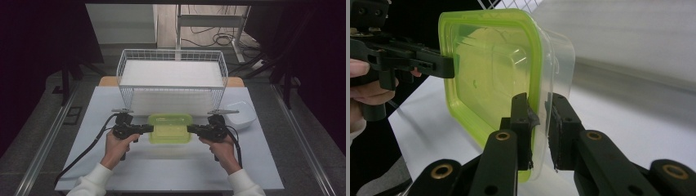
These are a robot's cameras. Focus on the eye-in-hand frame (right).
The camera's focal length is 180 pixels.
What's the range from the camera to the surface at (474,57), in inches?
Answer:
Approximately 7.1in
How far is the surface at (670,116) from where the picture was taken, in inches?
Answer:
Approximately 7.2in
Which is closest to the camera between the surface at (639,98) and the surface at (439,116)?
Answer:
The surface at (639,98)
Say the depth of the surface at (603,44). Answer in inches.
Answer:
Approximately 10.2in
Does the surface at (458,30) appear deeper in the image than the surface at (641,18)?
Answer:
No
